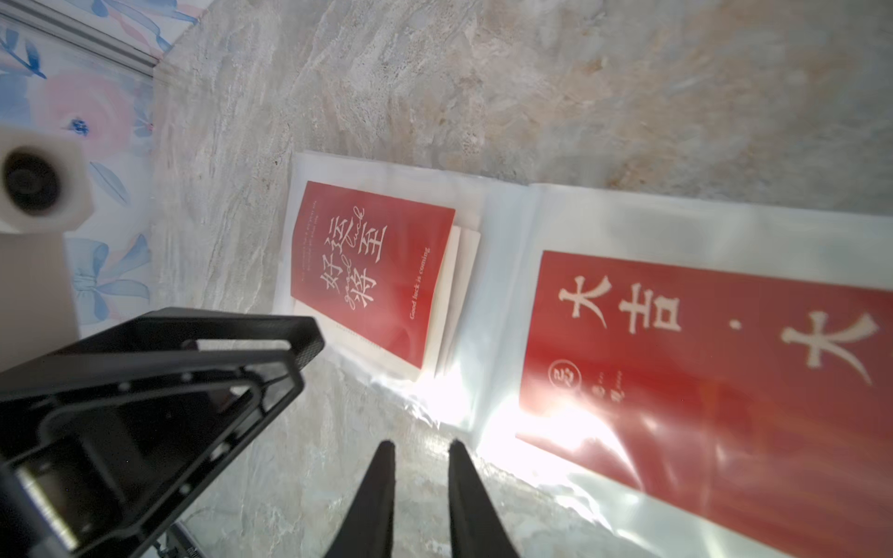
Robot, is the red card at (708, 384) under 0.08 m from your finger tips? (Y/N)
N.
